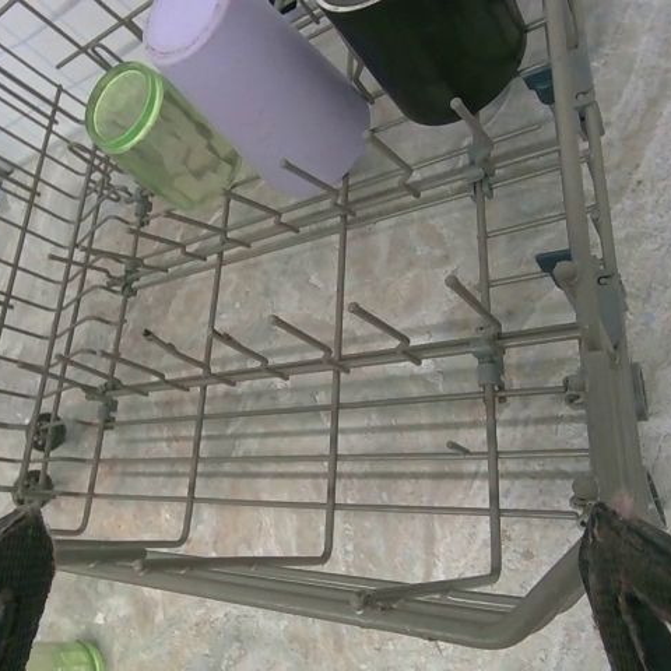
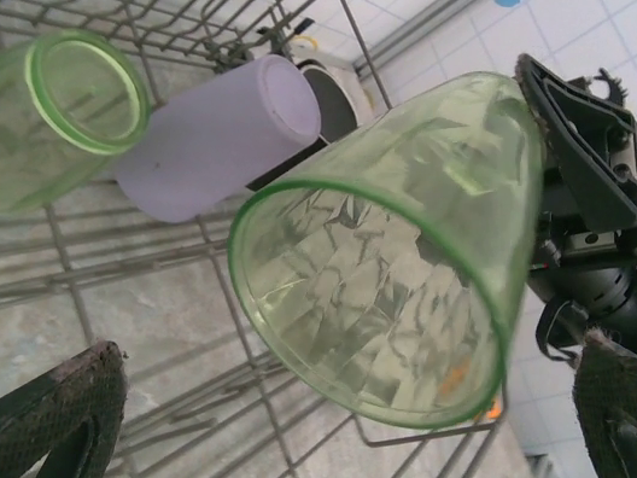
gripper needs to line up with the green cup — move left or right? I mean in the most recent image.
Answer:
Right.
